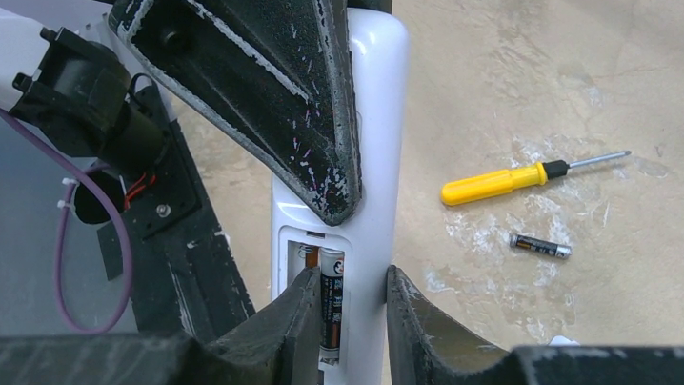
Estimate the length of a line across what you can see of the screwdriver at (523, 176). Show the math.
Actual size ~ 14.8 cm
Endpoints: (441, 196), (631, 152)
Apparent size = sqrt((631 - 441)**2 + (196 - 152)**2) = 195 px
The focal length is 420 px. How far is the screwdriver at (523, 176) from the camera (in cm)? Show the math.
Depth = focal length * actual size / apparent size = 420 * 14.8 / 195 = 31.9 cm
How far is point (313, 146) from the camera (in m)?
0.119
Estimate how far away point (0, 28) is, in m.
0.304
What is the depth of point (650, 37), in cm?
36.0
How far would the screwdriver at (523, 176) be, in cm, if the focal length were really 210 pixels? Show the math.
Depth = focal length * actual size / apparent size = 210 * 14.8 / 195 = 15.9 cm
